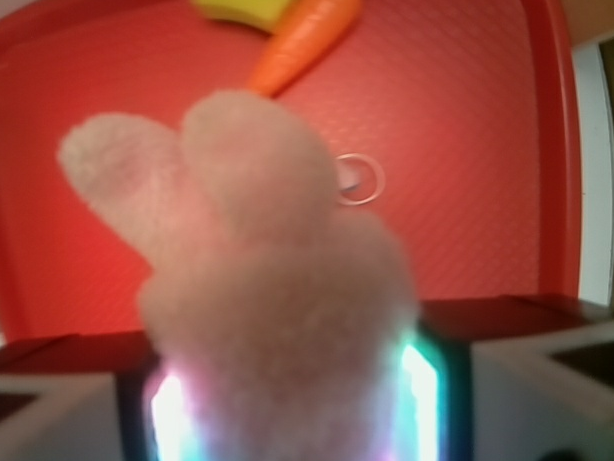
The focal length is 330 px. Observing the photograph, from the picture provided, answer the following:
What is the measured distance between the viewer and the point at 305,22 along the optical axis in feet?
0.568

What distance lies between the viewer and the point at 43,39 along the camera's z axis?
19.8 centimetres

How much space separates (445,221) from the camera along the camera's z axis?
207mm

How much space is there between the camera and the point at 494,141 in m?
0.197

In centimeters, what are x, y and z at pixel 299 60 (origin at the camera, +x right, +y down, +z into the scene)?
(-0.4, -9.5, 18.2)

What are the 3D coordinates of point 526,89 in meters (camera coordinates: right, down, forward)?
(0.131, -0.084, 0.191)

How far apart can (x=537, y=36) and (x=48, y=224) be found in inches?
13.47

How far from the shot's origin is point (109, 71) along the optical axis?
0.200 m

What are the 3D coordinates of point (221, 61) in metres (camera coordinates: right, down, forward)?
(-0.052, -0.103, 0.196)

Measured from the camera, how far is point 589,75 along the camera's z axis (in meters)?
0.190

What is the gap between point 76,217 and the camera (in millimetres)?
219

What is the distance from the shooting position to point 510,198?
203 mm

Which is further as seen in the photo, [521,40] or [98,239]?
[98,239]

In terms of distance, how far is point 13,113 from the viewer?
208 mm

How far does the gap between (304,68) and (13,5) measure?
0.205m

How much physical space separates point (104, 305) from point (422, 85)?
0.260 metres

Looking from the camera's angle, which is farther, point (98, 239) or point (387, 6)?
point (98, 239)

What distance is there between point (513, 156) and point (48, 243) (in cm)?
31.9

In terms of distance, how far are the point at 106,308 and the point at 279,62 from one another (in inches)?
8.10

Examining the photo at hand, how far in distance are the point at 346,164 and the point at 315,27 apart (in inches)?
3.03

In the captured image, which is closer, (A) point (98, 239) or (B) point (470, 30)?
(B) point (470, 30)
